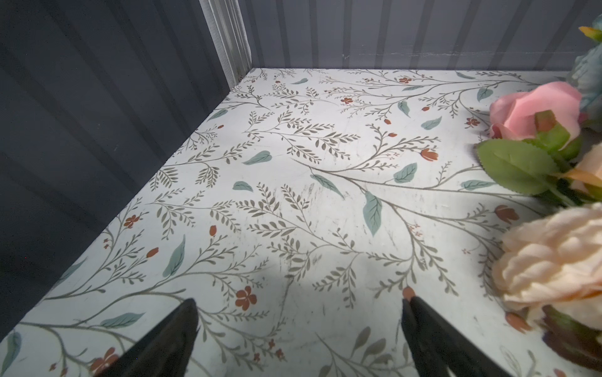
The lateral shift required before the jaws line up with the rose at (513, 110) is 7 inches right.
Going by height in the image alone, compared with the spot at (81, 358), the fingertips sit higher.
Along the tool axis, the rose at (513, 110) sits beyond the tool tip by 5 inches.
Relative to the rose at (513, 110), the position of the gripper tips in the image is lower.
